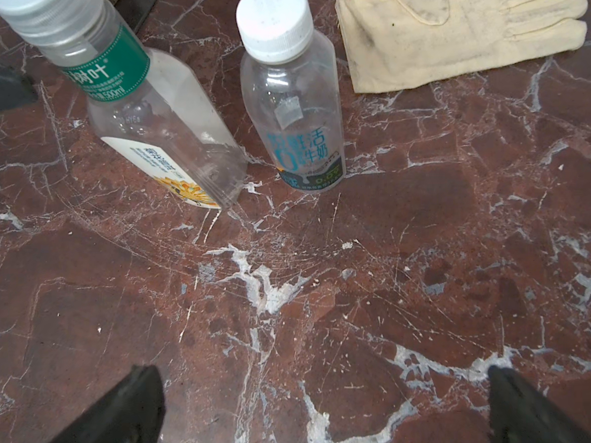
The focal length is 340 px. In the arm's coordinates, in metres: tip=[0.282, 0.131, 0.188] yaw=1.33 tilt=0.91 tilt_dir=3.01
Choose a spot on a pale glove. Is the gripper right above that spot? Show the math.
Pale glove: at (434, 25)
Spot straight below the gripper: (354, 366)
Offset right in the picture ≈ 0.098 m
Offset up in the picture ≈ 0.307 m
Picture right, in the arm's axes = (cos(yaw), sin(yaw)) = (cos(1.33), sin(1.33)) = (0.238, 0.971)
Picture up, in the arm's axes = (-sin(yaw), cos(yaw)) = (-0.971, 0.238)
Move = offset right * picture right + offset up * picture up = 0.098 * (0.238, 0.971) + 0.307 * (-0.971, 0.238) = (-0.275, 0.168) m
Target = tip + move = (0.282, 0.131) + (-0.275, 0.168) = (0.007, 0.299) m
Length of the move = sqrt((-0.275)^2 + 0.168^2) = 0.322 m
Lined up (within 0.02 m)? 0.322 >= 0.02, so no
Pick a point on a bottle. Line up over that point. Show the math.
Bottle: at (154, 117)
Spot straight below the gripper: (354, 366)
Offset right in the picture ≈ -0.110 m
Offset up in the picture ≈ 0.128 m
Picture right, in the arm's axes = (cos(yaw), sin(yaw)) = (cos(1.33), sin(1.33)) = (0.238, 0.971)
Picture up, in the arm's axes = (-sin(yaw), cos(yaw)) = (-0.971, 0.238)
Move = offset right * picture right + offset up * picture up = -0.110 * (0.238, 0.971) + 0.128 * (-0.971, 0.238) = (-0.150, -0.076) m
Target = tip + move = (0.282, 0.131) + (-0.150, -0.076) = (0.132, 0.055) m
Length of the move = sqrt((-0.150)^2 + (-0.076)^2) = 0.168 m
Lined up before moving (within 0.02 m)? 0.168 >= 0.02, so no
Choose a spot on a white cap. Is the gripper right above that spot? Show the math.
White cap: at (276, 25)
Spot straight below the gripper: (354, 366)
Offset right in the picture ≈ -0.027 m
Offset up in the picture ≈ 0.150 m
Picture right, in the arm's axes = (cos(yaw), sin(yaw)) = (cos(1.33), sin(1.33)) = (0.238, 0.971)
Picture up, in the arm's axes = (-sin(yaw), cos(yaw)) = (-0.971, 0.238)
Move = offset right * picture right + offset up * picture up = -0.027 * (0.238, 0.971) + 0.150 * (-0.971, 0.238) = (-0.152, 0.009) m
Target = tip + move = (0.282, 0.131) + (-0.152, 0.009) = (0.130, 0.140) m
Length of the move = sqrt((-0.152)^2 + 0.009^2) = 0.152 m
Lined up (within 0.02 m)? 0.152 >= 0.02, so no
